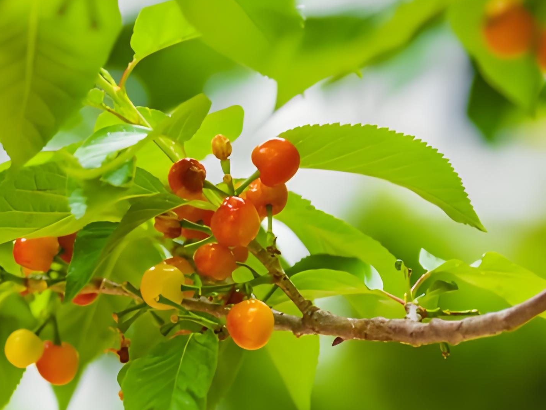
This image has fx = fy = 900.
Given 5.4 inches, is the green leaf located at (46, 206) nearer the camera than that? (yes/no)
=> No.
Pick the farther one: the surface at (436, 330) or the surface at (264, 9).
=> The surface at (436, 330).
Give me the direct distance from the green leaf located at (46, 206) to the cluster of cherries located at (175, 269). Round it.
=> 2 inches.
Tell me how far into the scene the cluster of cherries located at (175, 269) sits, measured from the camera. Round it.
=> 13 inches.
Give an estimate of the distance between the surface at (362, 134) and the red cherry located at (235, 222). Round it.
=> 2 inches.
